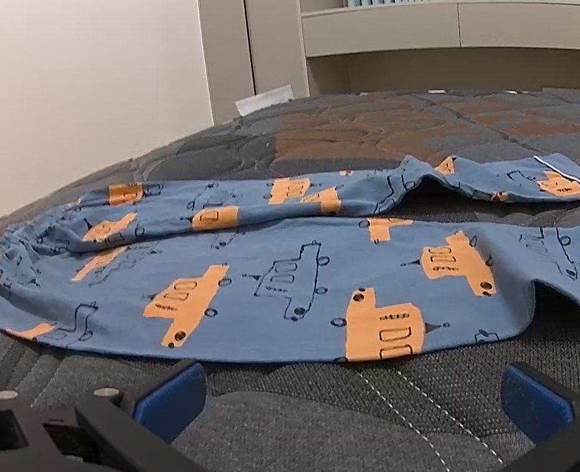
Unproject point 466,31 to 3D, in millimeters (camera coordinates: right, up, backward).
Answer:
(671, 817, -1600)

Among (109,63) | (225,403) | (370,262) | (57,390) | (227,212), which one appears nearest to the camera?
(225,403)

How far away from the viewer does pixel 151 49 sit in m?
1.855

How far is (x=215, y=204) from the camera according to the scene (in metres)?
0.480

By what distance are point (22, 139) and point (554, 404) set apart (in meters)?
1.686

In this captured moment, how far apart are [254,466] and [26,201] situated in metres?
1.578

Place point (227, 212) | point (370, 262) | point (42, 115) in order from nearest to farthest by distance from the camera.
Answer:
point (370, 262) → point (227, 212) → point (42, 115)

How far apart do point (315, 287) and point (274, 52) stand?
1910 millimetres

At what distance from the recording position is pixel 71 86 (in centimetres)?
153.7

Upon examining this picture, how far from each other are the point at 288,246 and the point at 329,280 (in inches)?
2.48

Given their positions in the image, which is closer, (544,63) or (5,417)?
(5,417)

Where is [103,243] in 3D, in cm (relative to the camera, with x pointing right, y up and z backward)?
(-17.8, -0.6, -41.3)

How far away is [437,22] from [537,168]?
144.7cm

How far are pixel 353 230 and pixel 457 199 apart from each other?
0.120 m

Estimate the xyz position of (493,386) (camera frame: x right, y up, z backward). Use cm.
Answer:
(8.8, -6.7, -18.2)

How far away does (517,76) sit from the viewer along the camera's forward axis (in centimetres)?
190.1

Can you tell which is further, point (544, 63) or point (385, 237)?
point (544, 63)

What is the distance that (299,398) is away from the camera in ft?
0.642

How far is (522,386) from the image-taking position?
3.92 inches

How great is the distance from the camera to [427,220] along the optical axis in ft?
1.222

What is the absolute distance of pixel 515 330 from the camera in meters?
0.204

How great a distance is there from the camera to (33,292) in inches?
12.05

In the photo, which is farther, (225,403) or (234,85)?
(234,85)
